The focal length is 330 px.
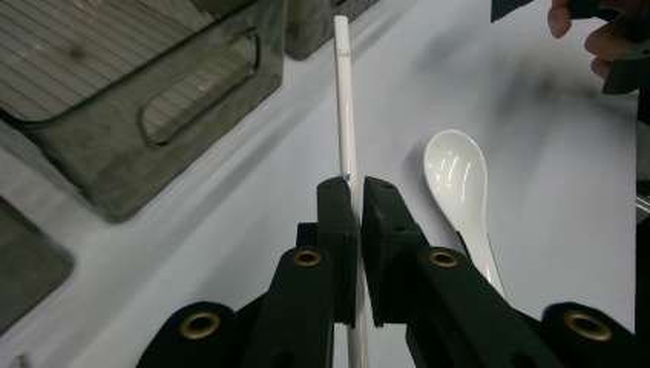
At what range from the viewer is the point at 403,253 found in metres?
0.074

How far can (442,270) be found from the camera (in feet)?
0.213

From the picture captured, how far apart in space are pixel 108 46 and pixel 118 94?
155mm

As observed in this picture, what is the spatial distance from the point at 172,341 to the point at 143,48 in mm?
258

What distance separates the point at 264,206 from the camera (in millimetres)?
193

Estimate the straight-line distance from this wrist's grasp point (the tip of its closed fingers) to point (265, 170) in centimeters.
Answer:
10.4

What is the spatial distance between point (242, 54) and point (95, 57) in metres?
0.103

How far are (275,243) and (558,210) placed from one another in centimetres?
19.0

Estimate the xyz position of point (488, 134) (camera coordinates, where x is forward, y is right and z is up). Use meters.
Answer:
(0.253, 0.124, 0.038)

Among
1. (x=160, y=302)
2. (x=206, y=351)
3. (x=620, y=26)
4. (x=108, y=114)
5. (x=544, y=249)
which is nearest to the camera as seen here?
(x=206, y=351)

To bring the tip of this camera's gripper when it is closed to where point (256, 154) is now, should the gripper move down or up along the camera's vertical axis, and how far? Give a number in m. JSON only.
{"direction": "up", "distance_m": 0.027}

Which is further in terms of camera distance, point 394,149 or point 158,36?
point 158,36

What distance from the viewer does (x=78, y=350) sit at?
14.2 centimetres

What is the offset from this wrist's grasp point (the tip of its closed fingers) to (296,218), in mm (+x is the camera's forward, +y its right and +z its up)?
(77, -26, -12)

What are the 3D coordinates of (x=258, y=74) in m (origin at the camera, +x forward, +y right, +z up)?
(0.211, -0.042, 0.070)

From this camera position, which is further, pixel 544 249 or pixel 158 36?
pixel 158 36

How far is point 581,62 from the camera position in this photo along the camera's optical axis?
1.063 ft

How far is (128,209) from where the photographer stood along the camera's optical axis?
0.170 meters

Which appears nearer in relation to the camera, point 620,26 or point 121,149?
point 121,149

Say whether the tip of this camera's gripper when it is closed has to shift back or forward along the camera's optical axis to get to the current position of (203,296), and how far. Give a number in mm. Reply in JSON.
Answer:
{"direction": "forward", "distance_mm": 48}

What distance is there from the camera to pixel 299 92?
0.247 meters

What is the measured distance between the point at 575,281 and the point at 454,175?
0.093 meters

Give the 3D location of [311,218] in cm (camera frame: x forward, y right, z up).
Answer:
(19.2, -0.8, -2.0)

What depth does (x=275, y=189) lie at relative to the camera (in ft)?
0.654

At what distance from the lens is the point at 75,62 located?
23.1cm

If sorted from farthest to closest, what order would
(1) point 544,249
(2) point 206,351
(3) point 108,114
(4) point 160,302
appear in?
1. (1) point 544,249
2. (4) point 160,302
3. (3) point 108,114
4. (2) point 206,351
